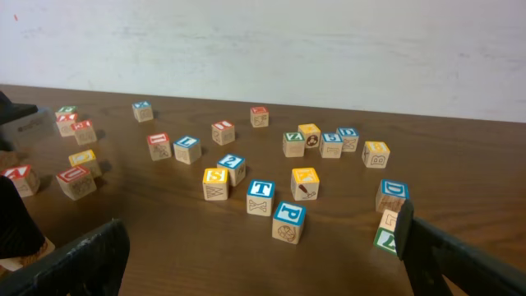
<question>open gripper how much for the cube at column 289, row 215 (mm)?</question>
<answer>32 millimeters</answer>
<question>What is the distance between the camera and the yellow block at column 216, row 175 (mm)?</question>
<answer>345 millimeters</answer>
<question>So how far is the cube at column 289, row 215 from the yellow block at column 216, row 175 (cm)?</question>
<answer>11.2 centimeters</answer>
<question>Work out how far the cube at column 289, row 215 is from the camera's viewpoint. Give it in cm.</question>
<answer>28.4 centimeters</answer>
